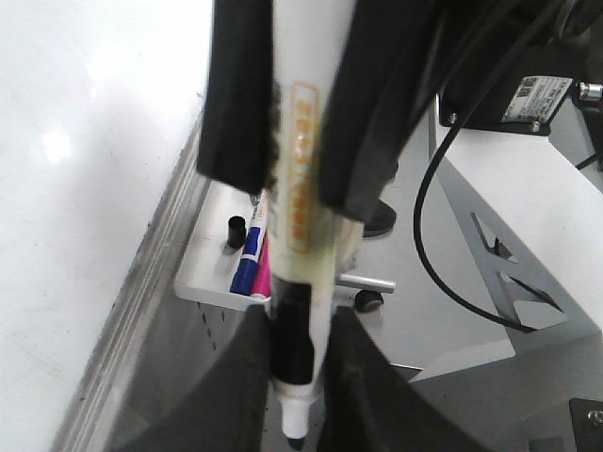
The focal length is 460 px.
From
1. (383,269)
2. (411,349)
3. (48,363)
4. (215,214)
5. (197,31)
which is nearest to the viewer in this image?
(48,363)

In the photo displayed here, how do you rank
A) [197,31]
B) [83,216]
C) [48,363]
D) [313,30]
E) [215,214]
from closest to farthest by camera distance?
[313,30] < [48,363] < [83,216] < [197,31] < [215,214]

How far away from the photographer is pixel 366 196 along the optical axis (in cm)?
8.1

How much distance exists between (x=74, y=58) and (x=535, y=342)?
0.476 metres

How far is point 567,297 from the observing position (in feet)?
1.339

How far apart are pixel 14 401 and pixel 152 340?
0.052 metres

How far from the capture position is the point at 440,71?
3.14 inches

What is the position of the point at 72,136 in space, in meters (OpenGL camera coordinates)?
(-0.100, 0.031, -0.204)

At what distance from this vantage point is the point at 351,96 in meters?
0.072

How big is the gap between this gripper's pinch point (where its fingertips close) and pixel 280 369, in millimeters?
14

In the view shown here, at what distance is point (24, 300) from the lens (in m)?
0.169

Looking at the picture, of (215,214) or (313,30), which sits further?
(215,214)

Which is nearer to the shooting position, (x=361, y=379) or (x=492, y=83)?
(x=361, y=379)

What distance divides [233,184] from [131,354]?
13.3cm

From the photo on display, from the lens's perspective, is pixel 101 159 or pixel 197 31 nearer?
pixel 101 159

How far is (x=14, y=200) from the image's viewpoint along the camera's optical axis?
177mm

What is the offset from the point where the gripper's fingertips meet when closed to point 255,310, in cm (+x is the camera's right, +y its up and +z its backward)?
(-1.0, 0.9, 0.9)

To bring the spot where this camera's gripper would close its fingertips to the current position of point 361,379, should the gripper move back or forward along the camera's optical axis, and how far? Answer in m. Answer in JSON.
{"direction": "back", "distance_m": 0.035}

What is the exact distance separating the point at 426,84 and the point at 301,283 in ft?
0.144

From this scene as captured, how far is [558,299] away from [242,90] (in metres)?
0.430

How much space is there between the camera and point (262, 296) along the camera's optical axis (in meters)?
0.373

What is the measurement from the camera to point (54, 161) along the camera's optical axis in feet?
0.636

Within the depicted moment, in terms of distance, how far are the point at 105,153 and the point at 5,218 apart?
0.177ft

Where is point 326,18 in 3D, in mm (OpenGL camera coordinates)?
(4, 28, -69)

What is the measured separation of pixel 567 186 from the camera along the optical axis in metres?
0.406

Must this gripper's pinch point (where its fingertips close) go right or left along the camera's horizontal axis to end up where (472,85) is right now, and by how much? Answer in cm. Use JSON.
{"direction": "right", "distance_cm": 13.5}

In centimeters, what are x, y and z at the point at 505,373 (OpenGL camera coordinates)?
(22.6, -18.5, -52.1)
